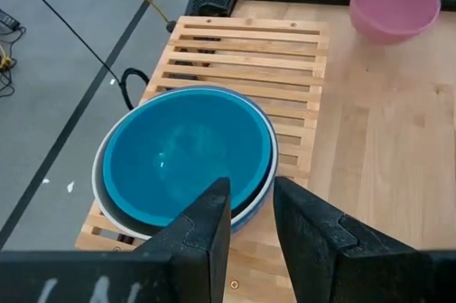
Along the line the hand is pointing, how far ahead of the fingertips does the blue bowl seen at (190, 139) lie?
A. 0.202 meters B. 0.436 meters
A

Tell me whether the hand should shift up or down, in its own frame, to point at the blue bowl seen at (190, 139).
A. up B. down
B

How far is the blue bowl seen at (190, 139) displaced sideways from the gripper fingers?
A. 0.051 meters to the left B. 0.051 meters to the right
A

